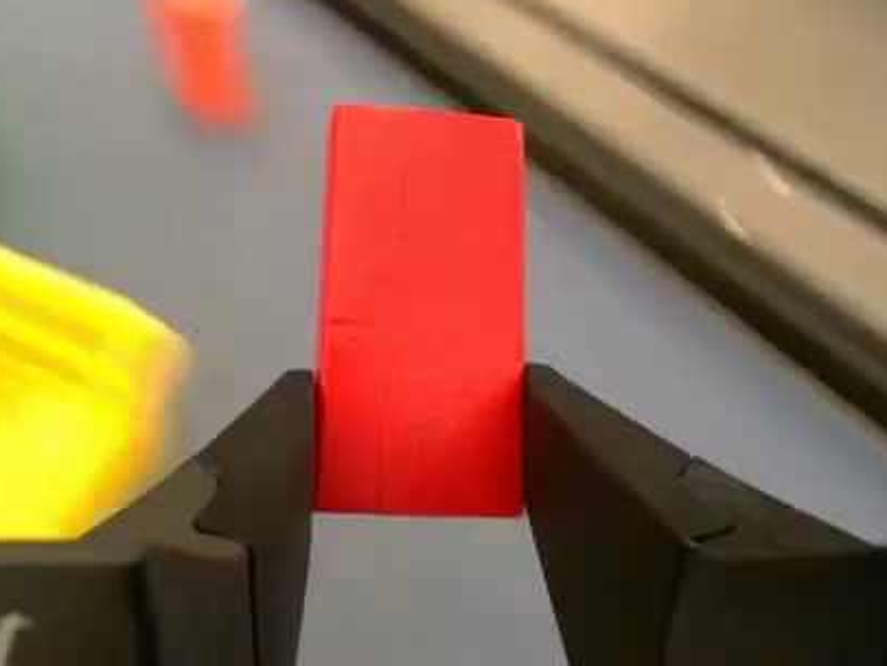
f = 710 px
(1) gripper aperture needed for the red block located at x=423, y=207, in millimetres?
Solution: Just about 29 mm.
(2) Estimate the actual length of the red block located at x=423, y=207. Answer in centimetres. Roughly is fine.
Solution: I'd guess 6 cm.
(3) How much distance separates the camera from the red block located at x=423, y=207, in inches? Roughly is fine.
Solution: The depth is 4 in.
